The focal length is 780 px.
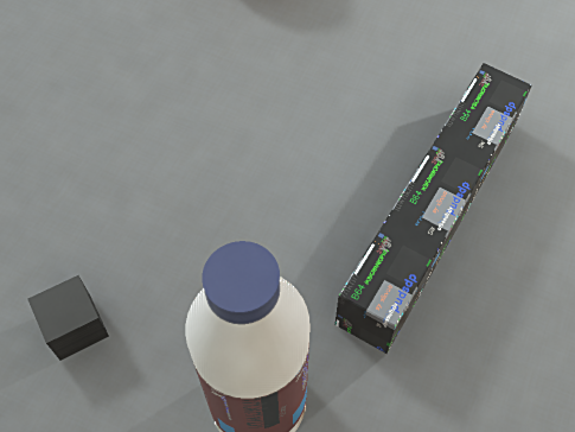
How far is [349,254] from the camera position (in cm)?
50.5

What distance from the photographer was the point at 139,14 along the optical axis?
0.605m

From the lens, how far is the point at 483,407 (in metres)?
0.457

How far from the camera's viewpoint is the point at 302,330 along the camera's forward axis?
0.343 m

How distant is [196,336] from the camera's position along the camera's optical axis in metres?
0.338

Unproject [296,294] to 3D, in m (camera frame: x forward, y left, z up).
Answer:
(0.351, -0.004, -0.035)

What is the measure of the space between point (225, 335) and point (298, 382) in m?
0.068

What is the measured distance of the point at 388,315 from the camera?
1.425 feet

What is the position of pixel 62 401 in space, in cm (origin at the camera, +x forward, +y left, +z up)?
(46.2, 12.9, -10.7)

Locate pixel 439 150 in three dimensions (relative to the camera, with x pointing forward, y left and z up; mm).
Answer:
(487, -96, 42)

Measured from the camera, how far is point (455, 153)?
0.485m

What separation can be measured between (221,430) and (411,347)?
0.124 meters

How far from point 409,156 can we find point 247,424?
232 millimetres

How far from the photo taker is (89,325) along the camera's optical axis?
0.456 m

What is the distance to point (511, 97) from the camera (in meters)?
0.506
